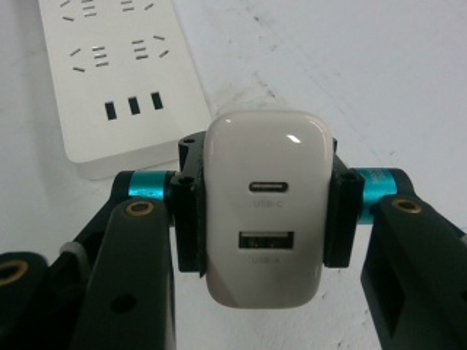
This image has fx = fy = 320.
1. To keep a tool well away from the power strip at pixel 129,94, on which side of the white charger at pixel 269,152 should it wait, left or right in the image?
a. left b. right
b
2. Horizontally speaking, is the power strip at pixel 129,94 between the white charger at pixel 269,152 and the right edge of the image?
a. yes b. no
b
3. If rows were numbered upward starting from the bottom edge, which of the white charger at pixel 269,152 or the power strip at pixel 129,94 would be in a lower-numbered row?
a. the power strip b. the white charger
b
